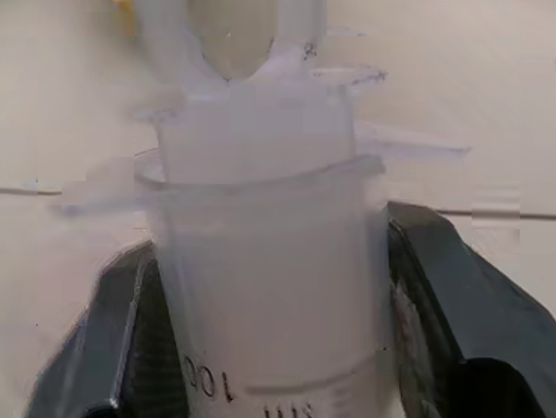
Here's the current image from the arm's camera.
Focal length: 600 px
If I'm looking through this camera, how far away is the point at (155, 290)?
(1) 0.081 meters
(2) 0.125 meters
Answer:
1
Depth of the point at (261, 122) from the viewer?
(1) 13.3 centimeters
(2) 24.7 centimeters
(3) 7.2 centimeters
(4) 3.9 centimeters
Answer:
3
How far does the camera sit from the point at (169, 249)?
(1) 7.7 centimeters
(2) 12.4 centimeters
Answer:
1
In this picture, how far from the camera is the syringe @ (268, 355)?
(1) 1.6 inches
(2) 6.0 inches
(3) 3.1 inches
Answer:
3
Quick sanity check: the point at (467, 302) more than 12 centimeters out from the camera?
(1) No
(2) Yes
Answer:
1
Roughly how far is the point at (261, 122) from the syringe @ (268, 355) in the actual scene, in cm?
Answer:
3.0 centimeters
